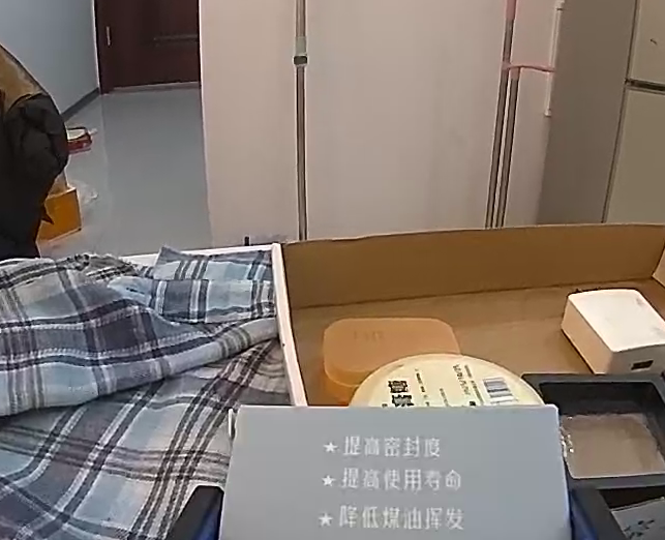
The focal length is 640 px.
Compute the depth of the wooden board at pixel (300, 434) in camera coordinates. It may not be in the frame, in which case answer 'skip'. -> skip
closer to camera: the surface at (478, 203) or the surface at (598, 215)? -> The surface at (598, 215)
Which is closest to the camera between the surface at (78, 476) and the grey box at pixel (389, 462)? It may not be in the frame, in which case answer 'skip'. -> The grey box at pixel (389, 462)
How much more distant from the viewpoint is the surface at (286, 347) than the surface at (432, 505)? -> 13.6 centimeters
